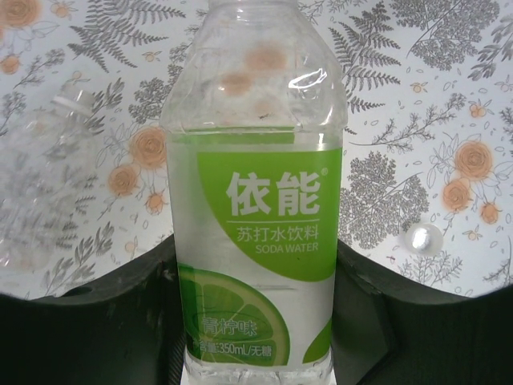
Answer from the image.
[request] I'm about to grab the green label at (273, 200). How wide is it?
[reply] 3.7 centimeters
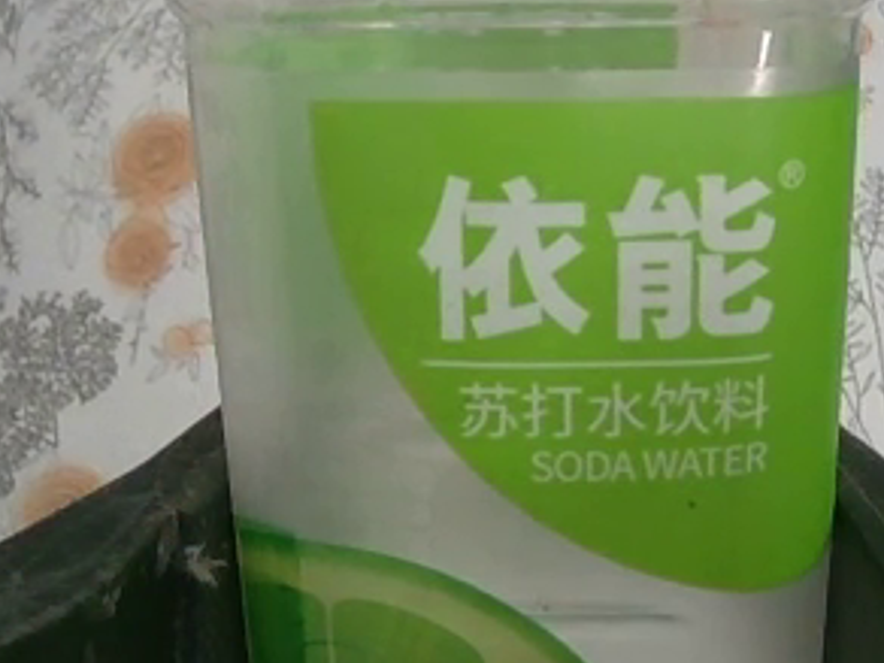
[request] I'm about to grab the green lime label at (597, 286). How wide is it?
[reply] 3.7 centimeters
